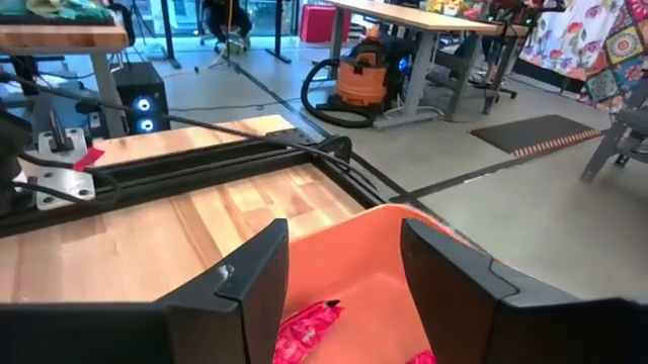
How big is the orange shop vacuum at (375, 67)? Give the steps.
Real span ≈ 103.5 cm
Opposite edges: (317, 117), (407, 40)
Apparent span = √((407 − 317)² + (117 − 40)²) = 118 px
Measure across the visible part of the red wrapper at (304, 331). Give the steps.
Real span ≈ 2.8 cm
Opposite edges: (289, 317), (317, 343)
Apparent span = √((317 − 289)² + (343 − 317)²) = 38 px
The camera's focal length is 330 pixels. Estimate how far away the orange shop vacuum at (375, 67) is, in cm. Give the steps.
Distance from the camera = focal length × real span / apparent span = 330 × 103.5 / 118 = 289.4 cm
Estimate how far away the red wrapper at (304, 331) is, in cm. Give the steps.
Distance from the camera = focal length × real span / apparent span = 330 × 2.8 / 38 = 24.3 cm
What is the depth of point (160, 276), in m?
0.302
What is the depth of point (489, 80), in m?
3.178
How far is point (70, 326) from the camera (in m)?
0.033
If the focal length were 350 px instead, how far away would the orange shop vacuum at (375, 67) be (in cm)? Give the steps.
Distance from the camera = focal length × real span / apparent span = 350 × 103.5 / 118 = 307.0 cm
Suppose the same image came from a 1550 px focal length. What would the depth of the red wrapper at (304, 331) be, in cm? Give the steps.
Distance from the camera = focal length × real span / apparent span = 1550 × 2.8 / 38 = 114.2 cm
